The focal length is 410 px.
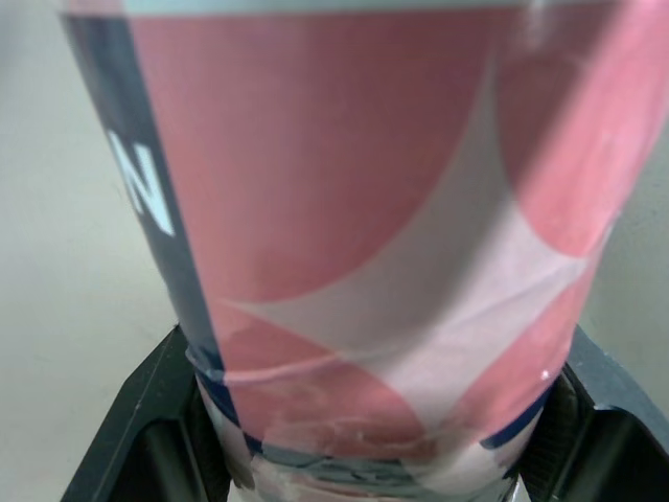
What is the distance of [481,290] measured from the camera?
5.2 centimetres

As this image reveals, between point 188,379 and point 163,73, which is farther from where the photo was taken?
point 188,379

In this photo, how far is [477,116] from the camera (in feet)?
0.143

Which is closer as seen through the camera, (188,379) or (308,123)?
(308,123)

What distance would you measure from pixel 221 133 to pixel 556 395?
0.062 meters

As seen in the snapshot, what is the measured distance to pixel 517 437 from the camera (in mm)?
62

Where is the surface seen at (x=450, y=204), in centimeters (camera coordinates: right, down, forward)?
(1.3, -0.5, 4.7)

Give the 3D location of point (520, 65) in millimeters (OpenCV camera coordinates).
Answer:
(19, -19, 42)

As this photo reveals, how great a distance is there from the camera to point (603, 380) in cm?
6.3

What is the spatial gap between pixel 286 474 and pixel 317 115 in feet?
0.168

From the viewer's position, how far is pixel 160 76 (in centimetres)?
4.4

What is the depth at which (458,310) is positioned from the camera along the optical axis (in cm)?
5.3

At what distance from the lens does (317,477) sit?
2.35 inches

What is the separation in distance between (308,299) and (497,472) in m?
0.042

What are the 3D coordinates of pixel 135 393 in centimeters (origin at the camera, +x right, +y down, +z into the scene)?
(-3.2, 2.3, 6.5)

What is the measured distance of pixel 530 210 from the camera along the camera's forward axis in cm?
5.0

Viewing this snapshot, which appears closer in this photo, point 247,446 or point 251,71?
point 251,71

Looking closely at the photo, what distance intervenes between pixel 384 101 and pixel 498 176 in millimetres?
16

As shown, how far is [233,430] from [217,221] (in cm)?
3.4

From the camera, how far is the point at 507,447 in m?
0.062

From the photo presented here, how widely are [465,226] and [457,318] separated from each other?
0.041ft
